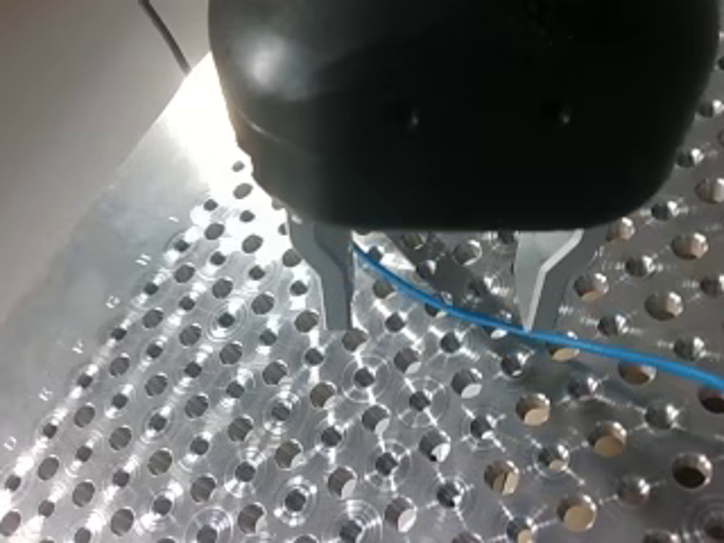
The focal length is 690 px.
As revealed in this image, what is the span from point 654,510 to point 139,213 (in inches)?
8.68

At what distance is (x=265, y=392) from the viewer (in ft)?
0.712

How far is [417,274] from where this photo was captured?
0.218 metres

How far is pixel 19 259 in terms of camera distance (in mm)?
1477

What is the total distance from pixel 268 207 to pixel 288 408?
0.084 meters

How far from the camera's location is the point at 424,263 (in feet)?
0.718

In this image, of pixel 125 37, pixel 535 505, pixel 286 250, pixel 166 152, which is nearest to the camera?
pixel 535 505

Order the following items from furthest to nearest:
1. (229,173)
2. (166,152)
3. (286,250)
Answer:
(166,152), (229,173), (286,250)

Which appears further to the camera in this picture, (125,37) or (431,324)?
(125,37)

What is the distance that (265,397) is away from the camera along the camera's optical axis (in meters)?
0.216

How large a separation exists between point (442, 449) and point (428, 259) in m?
0.062

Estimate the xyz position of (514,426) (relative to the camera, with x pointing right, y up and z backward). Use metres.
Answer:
(0.041, -0.041, -0.180)

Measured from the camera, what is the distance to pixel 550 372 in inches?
7.26

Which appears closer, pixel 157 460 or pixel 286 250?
pixel 157 460

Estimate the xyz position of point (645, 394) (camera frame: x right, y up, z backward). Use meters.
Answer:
(0.072, -0.031, -0.172)

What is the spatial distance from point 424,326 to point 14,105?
1.907m

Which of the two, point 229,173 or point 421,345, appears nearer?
point 421,345

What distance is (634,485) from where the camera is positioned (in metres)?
0.162

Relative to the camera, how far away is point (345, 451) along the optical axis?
0.196 meters

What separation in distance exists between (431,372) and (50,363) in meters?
0.149

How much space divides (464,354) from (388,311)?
0.100 ft

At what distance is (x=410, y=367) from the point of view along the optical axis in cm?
20.2

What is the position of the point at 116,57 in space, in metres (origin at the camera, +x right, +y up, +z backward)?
(-0.611, 0.533, -1.762)
